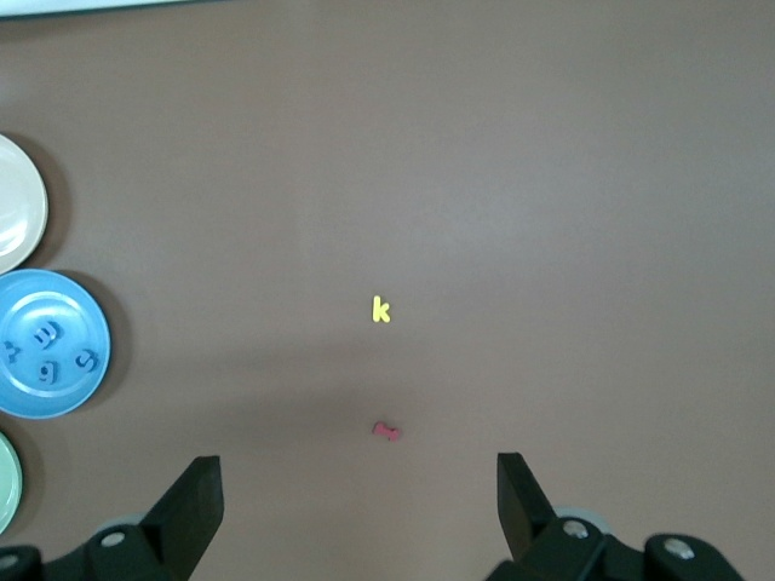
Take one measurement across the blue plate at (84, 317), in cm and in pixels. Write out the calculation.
Real size ~ 19.2 cm
Edge pixels: (55, 271), (55, 416)
Apparent size = 416 - 271 = 145 px
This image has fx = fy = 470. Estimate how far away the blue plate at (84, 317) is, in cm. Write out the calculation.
Depth = focal length * real size / apparent size = 470 * 19.2 / 145 = 62.2 cm
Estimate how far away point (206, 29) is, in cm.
61.3
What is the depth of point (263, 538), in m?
0.643
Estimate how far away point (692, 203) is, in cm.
60.9
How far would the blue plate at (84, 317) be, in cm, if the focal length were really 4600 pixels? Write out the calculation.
Depth = focal length * real size / apparent size = 4600 * 19.2 / 145 = 609.1 cm
